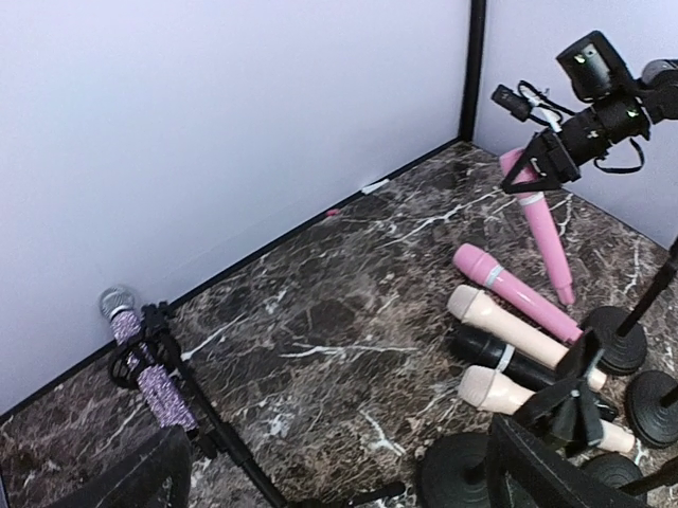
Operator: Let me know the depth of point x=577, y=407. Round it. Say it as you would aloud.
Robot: Fifteen centimetres
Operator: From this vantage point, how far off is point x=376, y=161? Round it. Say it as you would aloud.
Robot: Sixty-nine centimetres
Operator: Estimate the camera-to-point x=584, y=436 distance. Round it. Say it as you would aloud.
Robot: Fourteen centimetres
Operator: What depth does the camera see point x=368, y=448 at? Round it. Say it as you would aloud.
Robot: Thirty-five centimetres
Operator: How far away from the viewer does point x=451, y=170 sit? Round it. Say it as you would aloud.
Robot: Seventy-one centimetres
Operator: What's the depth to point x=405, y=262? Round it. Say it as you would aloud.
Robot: Fifty-four centimetres
